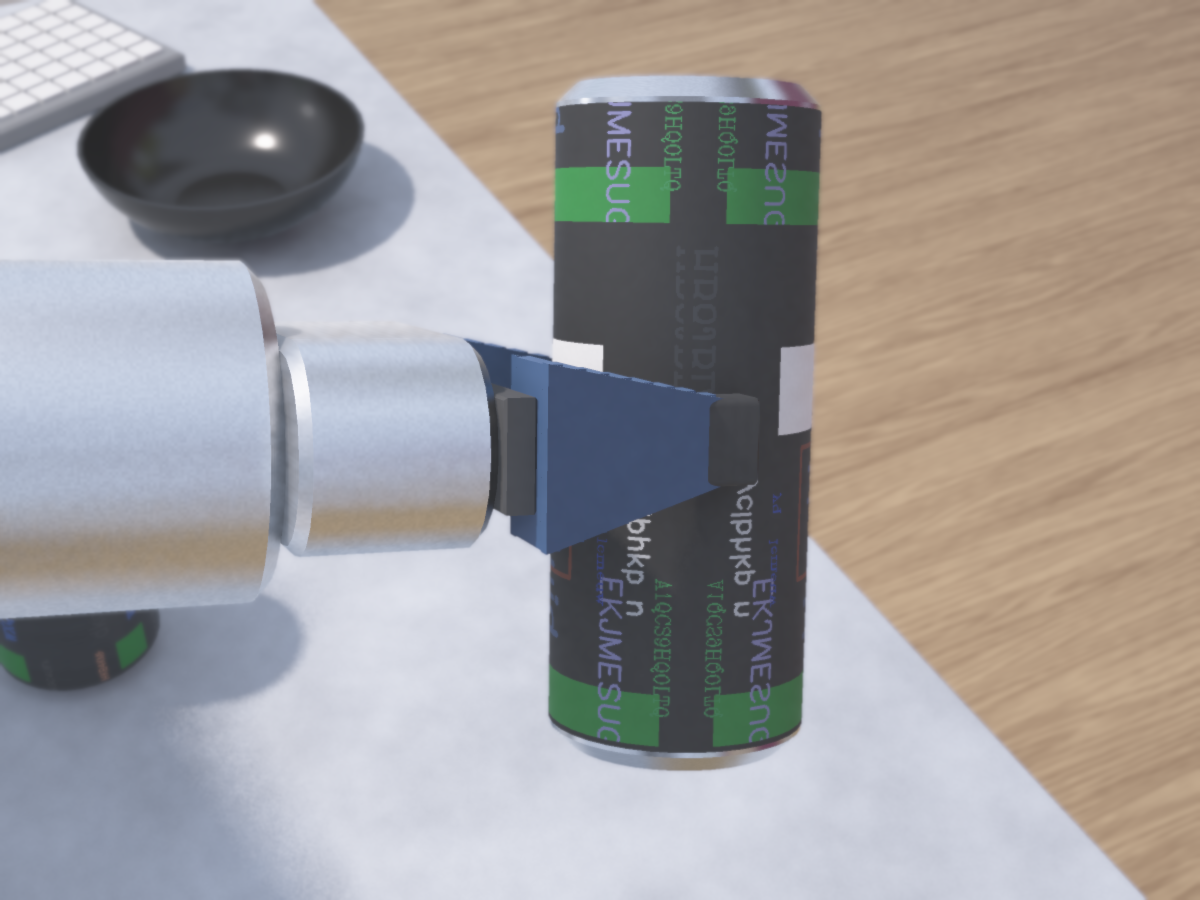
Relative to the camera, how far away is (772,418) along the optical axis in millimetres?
324

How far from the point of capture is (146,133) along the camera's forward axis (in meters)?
0.99

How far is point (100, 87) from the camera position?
105.1cm

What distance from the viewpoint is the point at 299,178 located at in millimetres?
988

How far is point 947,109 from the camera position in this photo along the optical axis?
2740mm

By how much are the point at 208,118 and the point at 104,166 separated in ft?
0.26

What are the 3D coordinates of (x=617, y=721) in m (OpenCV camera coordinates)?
(0.003, 0.053, 0.329)

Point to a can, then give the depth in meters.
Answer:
(700, 313), 0.315 meters

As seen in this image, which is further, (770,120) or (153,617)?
(153,617)

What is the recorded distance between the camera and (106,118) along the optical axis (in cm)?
96.3

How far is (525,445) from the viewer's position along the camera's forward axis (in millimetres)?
287

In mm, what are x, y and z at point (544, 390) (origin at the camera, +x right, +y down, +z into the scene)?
(-9, -10, 283)

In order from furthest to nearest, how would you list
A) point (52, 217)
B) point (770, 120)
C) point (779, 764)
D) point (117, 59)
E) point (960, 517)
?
point (960, 517) > point (117, 59) > point (52, 217) > point (779, 764) > point (770, 120)

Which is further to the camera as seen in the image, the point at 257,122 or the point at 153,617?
the point at 257,122

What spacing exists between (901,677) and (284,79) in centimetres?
53.4

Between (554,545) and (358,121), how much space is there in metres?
0.71

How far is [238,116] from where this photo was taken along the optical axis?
1.01 meters

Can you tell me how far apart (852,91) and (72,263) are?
102.34 inches
